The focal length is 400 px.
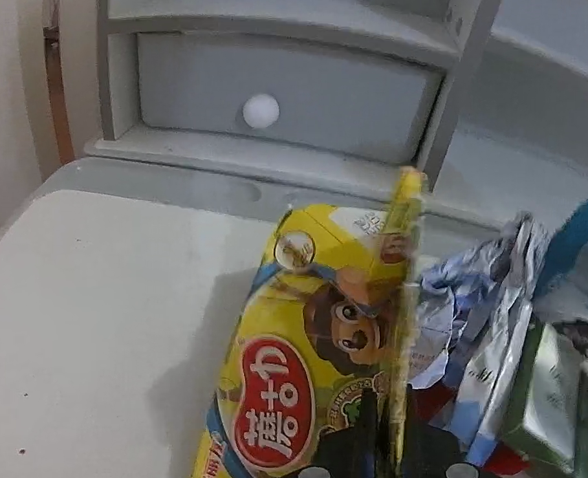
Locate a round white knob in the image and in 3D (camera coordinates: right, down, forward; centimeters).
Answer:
[261,109], at (-2.3, -8.2, 24.2)

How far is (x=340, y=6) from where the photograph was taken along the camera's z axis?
24.8cm

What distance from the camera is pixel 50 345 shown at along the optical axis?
0.15 meters

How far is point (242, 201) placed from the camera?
23.9 cm

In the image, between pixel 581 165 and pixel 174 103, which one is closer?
pixel 174 103

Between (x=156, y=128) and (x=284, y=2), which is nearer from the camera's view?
(x=284, y=2)

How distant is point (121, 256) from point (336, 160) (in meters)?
0.15

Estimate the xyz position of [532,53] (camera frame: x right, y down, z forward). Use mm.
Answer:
(121, -109, 173)

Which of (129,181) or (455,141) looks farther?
(455,141)

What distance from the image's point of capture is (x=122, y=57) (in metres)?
0.24

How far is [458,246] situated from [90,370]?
209 mm

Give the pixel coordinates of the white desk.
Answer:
(57,347)

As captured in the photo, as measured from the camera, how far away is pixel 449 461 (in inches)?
2.83

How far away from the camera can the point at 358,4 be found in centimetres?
27.0

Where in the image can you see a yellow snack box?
[283,360]

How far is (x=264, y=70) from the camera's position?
0.23 meters

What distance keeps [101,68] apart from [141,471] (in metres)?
0.24

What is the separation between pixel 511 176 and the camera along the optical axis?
292 millimetres

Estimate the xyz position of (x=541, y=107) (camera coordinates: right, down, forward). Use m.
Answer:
(0.222, -0.135, 0.307)

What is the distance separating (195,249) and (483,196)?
198mm
